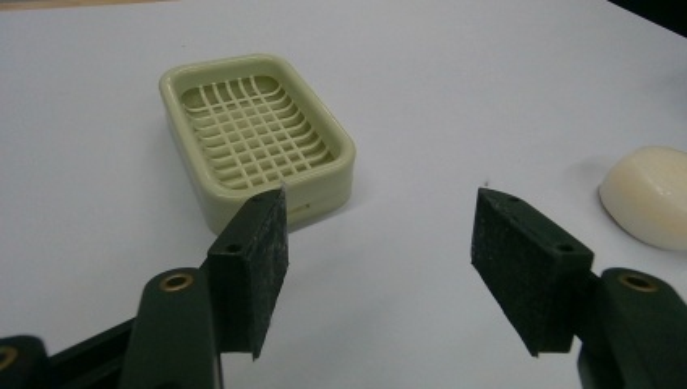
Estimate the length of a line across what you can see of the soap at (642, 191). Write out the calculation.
True size ≈ 6.0 cm
Opposite edges: (642, 148), (642, 240)
Apparent size = 240 - 148 = 92 px
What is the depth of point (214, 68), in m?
0.231
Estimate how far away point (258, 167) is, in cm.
19.6
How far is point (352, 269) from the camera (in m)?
0.181
